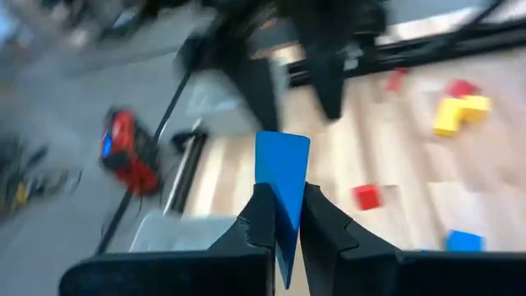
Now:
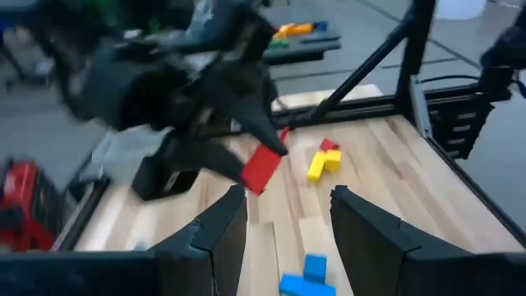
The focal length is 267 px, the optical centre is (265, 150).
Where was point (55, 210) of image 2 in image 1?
[152, 152]
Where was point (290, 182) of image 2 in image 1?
[408, 136]
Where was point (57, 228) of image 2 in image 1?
[156, 165]
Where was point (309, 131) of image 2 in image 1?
[431, 70]
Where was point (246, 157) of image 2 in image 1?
[350, 105]
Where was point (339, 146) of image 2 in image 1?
[479, 89]
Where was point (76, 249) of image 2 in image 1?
[188, 202]
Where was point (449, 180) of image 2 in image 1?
out of view
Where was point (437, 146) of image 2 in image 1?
out of view
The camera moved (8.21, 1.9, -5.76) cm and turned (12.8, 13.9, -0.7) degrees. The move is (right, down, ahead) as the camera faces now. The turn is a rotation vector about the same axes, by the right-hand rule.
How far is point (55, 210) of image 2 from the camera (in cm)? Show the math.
Match in image 1: (152, 152)
Lens distortion: small
Corrected for the turn = (152, 152) rotated by (-12.8, -13.9, 0.7) degrees = (59, 216)
Disparity in y = 216 - 210 = 6 px, too small to triangulate
Depth by eye: about 155.0 cm
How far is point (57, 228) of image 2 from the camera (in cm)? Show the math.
Match in image 1: (156, 165)
Lens distortion: small
Corrected for the turn = (156, 165) rotated by (-12.8, -13.9, 0.7) degrees = (62, 232)
Disparity in x = 62 - 57 = 5 px, too small to triangulate
Depth by eye: about 148.6 cm
